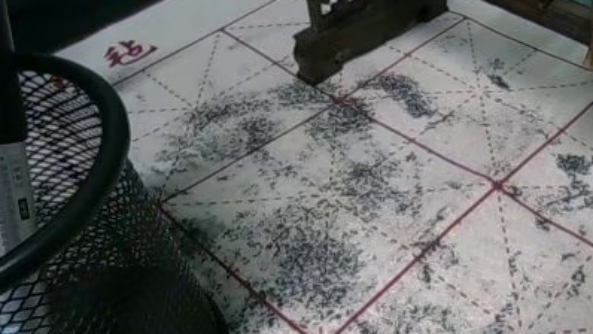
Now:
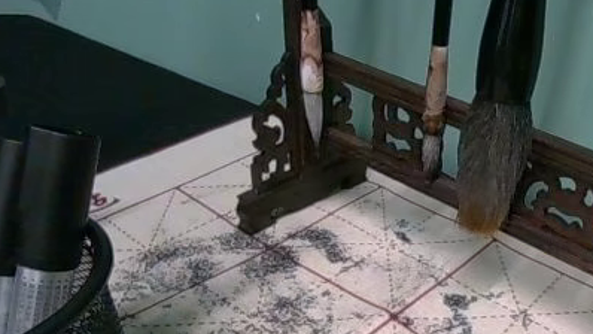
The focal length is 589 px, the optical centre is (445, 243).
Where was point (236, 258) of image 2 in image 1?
[298, 115]
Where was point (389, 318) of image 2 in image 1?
[492, 188]
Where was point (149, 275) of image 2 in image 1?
[199, 139]
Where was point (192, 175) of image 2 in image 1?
[238, 12]
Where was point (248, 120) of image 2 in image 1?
out of view
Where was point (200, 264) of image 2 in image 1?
[257, 124]
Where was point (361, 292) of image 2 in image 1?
[453, 155]
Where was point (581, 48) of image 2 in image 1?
out of view
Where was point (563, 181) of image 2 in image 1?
out of view
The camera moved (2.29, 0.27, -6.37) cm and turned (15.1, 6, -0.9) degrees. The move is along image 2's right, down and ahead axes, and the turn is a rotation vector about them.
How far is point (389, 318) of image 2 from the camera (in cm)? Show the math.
In image 1: (492, 188)
Lens distortion: small
Without the rotation = (492, 188) rotated by (-15.1, -6, 0.9) degrees = (430, 345)
Disparity in x = 430 - 389 = 41 px
Pixels from centre = 430 - 445 = -15 px
Depth = (focal length * move right - pixels from centre * move ahead) / disparity = (589 * 2.29 - (-15) * (-6.37)) / 41 = (1348.81 - 95.55) / 41 = 1253.26 / 41 = 30.6 cm
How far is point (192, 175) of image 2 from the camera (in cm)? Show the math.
In image 1: (238, 12)
Lens distortion: small
Without the rotation = (238, 12) rotated by (-15.1, -6, 0.9) degrees = (184, 169)
Disparity in x = 184 - 192 = -8 px, too small to triangulate
Depth ≈ 41.4 cm
